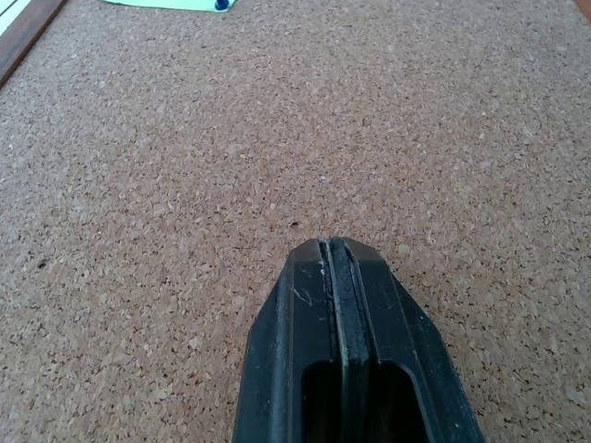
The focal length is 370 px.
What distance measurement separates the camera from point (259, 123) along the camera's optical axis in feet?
0.473

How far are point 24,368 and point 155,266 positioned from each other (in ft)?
0.140

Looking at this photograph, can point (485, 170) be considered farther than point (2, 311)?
Yes

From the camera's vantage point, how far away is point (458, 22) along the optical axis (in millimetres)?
177

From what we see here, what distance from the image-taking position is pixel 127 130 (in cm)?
14.4

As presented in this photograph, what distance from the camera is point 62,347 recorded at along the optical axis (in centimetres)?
10.0

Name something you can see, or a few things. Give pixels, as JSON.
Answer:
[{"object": "blue pushpin", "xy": [221, 5]}]

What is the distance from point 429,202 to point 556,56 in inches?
4.13

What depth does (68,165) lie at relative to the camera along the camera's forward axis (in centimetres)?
13.6

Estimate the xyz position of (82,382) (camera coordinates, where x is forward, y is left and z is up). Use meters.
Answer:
(0.095, 0.056, -0.043)

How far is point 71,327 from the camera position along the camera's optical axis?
0.103m

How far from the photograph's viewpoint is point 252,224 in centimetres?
11.9

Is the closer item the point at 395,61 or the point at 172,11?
the point at 395,61

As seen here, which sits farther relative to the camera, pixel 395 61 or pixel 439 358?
pixel 395 61

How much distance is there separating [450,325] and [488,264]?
2.4cm

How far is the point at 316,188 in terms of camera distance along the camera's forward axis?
0.414 feet

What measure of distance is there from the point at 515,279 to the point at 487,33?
12.7 centimetres

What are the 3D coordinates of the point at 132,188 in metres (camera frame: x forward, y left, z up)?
(0.129, 0.058, 0.011)
